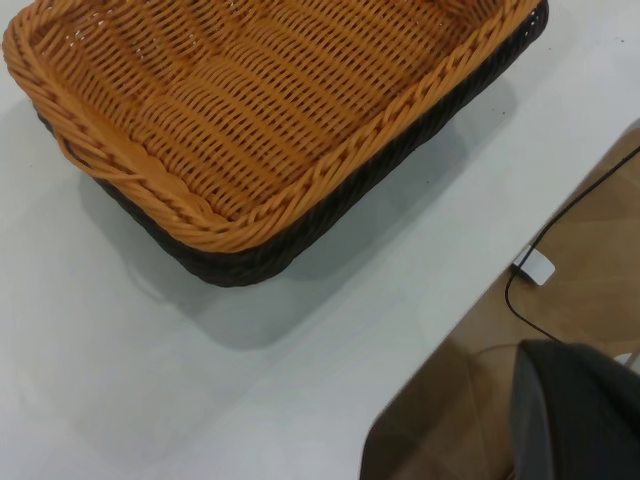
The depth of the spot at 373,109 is 44.1 cm.
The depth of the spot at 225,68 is 45.5 cm.
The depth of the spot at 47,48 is 36.8 cm.
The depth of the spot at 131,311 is 42.8 cm.
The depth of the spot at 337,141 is 42.8 cm.
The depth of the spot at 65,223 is 45.6 cm.
